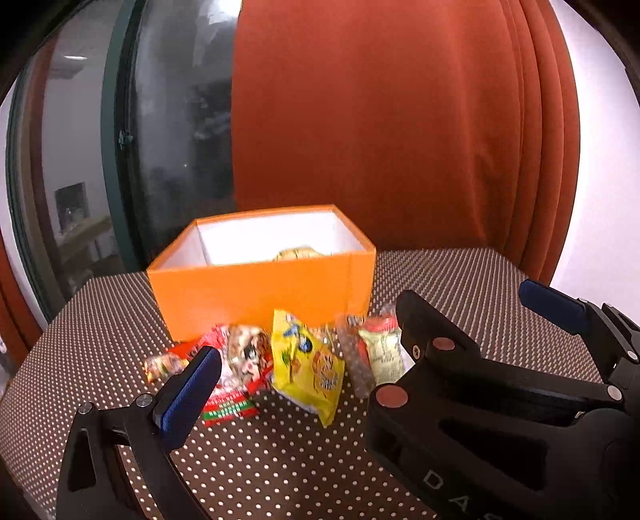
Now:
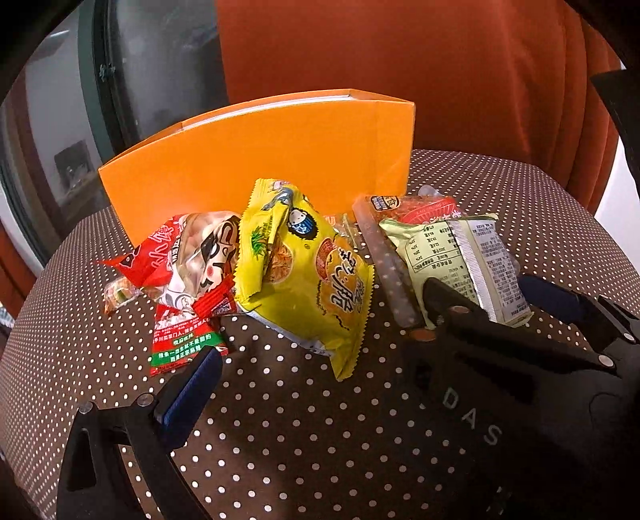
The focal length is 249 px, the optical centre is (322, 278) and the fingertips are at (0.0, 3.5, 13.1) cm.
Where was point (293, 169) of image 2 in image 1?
[294, 297]
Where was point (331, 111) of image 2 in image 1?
[321, 261]
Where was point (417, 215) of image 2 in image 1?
[376, 328]
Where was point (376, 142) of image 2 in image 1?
[349, 280]
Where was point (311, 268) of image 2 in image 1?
[310, 368]
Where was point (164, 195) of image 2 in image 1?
[204, 304]
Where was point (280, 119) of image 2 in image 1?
[286, 266]
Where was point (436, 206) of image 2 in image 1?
[387, 323]
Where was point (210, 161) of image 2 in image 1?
[240, 288]
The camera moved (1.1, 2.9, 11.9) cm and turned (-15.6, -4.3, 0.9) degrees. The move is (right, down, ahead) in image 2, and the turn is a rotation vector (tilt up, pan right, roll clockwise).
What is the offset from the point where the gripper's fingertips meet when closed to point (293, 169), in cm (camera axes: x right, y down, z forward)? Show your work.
Match in image 1: (294, 297)
Lens distortion: too large to triangulate
Estimated depth ≈ 18.7 cm
Right of the camera ≈ -2.3 cm
Down from the camera ≈ -8.8 cm
From the fingertips = (right, down, depth) - fingertips = (-2.3, -8.8, 18.7) - (0.0, 3.5, 13.1) = (-2.3, -12.3, 5.6) cm
Between the fingers? no
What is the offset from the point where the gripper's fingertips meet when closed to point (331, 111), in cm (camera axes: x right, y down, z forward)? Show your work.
Match in image 1: (321, 261)
Lens distortion: too large to triangulate
Estimated depth ≈ 15.4 cm
Right of the camera ≈ 0.7 cm
Down from the camera ≈ -12.4 cm
From the fingertips = (right, down, depth) - fingertips = (0.7, -12.4, 15.4) - (0.0, 3.5, 13.1) = (0.7, -15.9, 2.3) cm
Between the fingers? no
